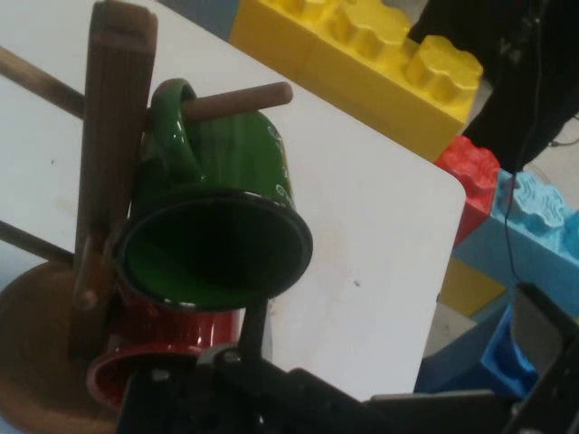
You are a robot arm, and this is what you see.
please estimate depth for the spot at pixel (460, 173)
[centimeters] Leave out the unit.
105.9
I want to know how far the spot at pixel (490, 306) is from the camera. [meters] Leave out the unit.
1.248
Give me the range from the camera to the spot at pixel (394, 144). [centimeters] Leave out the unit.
69.8
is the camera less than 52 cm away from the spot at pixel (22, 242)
yes
